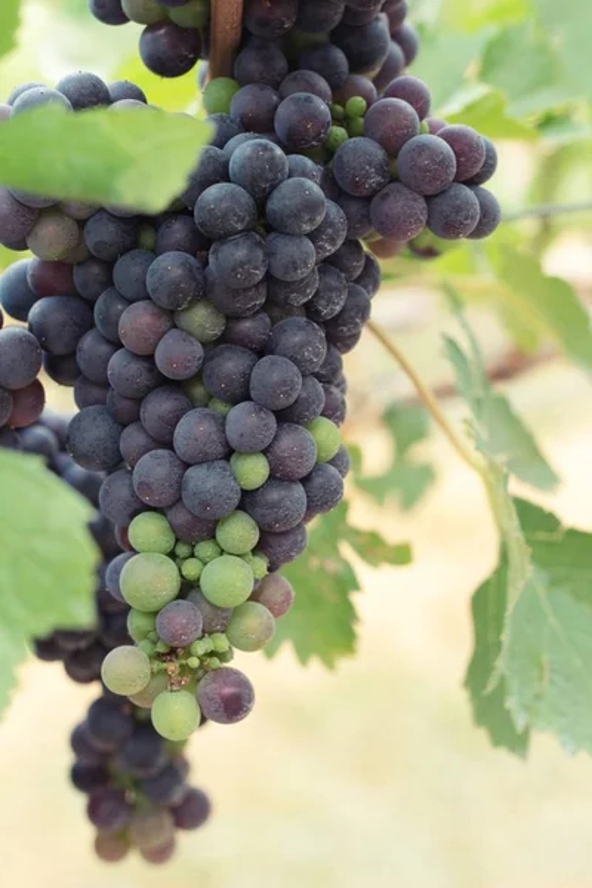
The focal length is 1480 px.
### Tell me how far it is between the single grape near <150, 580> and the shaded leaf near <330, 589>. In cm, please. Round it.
~14 cm

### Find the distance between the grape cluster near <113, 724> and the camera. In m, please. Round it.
About 0.38 m.

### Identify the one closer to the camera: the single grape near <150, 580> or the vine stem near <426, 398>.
The single grape is in front.

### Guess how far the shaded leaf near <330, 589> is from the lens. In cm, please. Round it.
Close to 43 cm.

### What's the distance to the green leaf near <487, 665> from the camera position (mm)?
405 mm, roughly.

